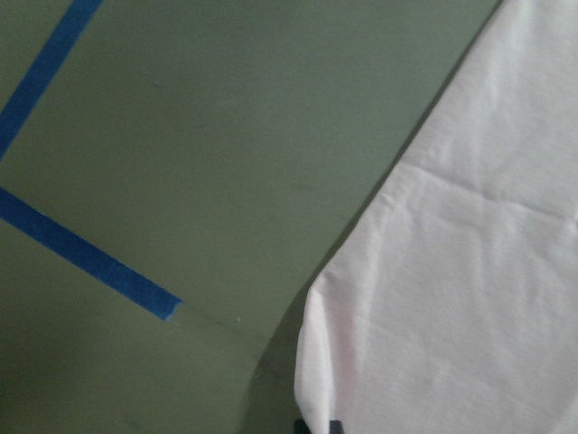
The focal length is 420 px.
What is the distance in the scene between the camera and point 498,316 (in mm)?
161

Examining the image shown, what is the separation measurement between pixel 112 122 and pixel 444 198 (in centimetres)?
13.2

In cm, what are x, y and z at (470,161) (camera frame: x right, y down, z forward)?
(7.0, -2.2, 16.3)

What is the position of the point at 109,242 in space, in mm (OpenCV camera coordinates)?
(-70, 9, 163)

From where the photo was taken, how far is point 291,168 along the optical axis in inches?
6.41

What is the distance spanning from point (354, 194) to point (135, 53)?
10.2cm

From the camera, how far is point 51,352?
16.2 cm

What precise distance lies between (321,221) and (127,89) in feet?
0.299

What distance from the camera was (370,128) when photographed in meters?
0.163

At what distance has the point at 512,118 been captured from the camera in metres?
0.163

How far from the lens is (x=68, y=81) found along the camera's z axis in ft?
0.540

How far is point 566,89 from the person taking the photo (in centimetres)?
16.3

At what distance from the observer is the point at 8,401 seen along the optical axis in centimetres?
16.2

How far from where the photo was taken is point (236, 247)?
0.533ft

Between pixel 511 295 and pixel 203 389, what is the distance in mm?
124

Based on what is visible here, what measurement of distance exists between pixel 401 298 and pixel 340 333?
0.089 ft

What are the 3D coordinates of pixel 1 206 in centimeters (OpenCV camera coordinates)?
(-11.3, -0.5, 16.4)

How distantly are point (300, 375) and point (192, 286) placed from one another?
0.053 meters
